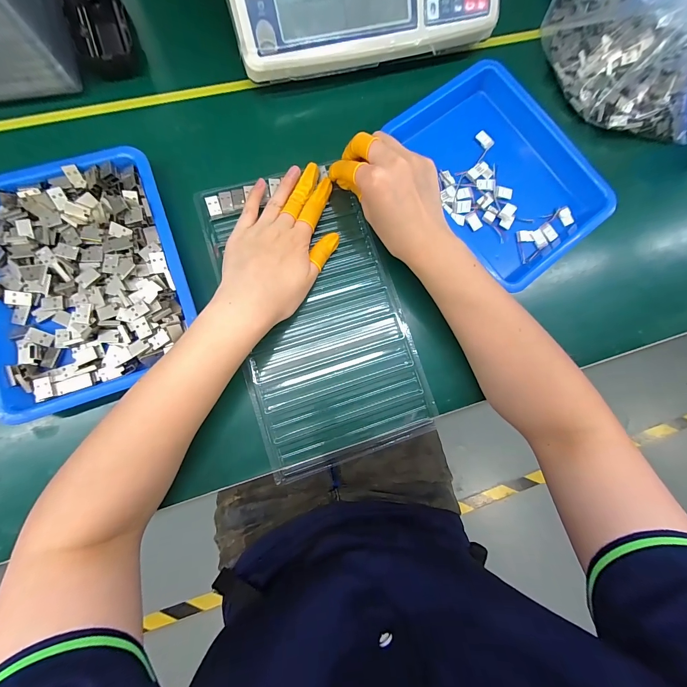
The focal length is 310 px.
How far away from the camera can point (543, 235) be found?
0.332 m

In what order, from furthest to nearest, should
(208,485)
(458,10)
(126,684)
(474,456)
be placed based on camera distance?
(474,456) > (458,10) > (208,485) > (126,684)

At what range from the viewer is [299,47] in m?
0.303

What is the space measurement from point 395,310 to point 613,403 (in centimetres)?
143.0

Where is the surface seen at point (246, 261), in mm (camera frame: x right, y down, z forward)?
(-80, -67, 253)

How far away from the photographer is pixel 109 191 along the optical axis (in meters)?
0.278

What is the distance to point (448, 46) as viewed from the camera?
334mm

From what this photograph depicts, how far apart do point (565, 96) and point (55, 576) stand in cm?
64.1

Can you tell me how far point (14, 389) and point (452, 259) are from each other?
1.276 feet

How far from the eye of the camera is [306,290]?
0.928 ft

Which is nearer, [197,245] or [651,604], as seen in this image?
[651,604]

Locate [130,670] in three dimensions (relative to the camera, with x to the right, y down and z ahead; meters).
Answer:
(-0.123, 0.189, 0.178)

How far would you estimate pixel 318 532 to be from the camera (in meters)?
0.386

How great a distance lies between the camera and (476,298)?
26.9cm

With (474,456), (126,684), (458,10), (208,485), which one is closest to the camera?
(126,684)

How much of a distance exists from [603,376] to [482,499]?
73.8 centimetres

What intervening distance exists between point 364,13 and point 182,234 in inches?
11.15

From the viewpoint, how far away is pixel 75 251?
0.275 metres

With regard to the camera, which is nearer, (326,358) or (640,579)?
(640,579)

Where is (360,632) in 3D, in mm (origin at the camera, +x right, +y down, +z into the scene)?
(13, 215, 228)

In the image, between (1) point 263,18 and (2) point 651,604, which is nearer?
(2) point 651,604

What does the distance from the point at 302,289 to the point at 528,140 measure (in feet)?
1.048

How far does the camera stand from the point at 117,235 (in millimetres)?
277
